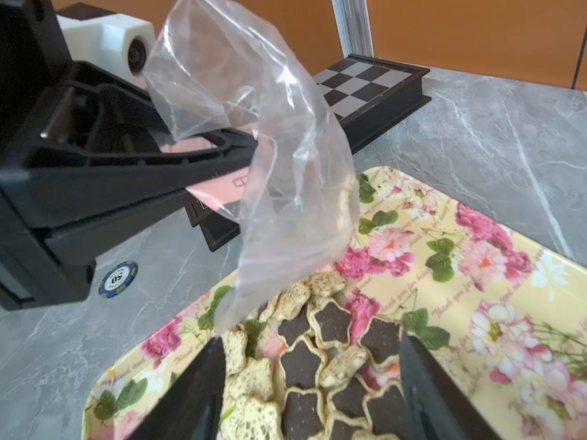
How deep is the floral tray near (494, 268) relative to the fingertips, in the gripper's pointing direction? roughly 0.095 m
Give the horizontal offset in the image from the fingertips to the floral tray near (494, 268). right: 0.122 m
